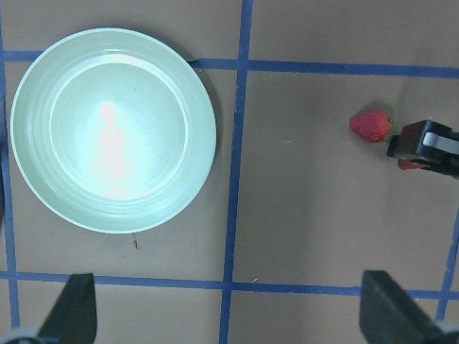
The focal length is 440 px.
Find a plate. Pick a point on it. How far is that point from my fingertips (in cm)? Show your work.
Where the fingertips would meet: at (227, 281), depth ≈ 15.9 cm
Plate: at (113, 128), depth ≈ 43.9 cm
Forward = object depth − fingertip depth = 43.9 − 15.9 = 28.0 cm
Right of the fingertips ≈ -9.3 cm
Down from the fingertips ≈ -8.5 cm
Total distance = √(forward² + right² + down²) = √(28.0² + (-9.3)² + (-8.5)²) = 30.7 cm
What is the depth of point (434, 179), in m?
0.45
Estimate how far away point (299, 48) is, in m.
0.42
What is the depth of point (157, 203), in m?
0.45
